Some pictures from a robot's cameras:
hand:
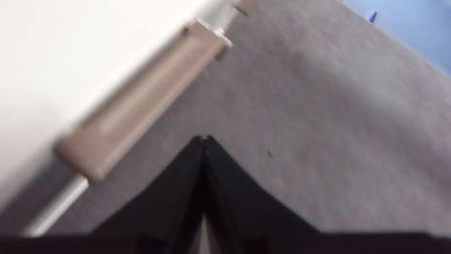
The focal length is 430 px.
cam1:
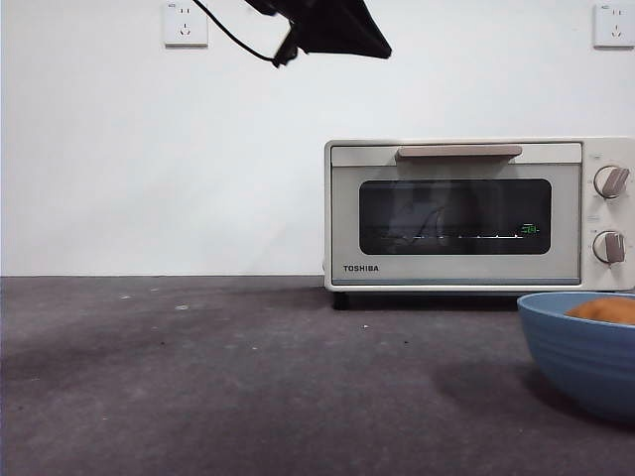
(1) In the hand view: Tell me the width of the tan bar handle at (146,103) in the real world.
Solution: ~27 mm
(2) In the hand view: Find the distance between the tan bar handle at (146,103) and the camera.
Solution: ~253 mm
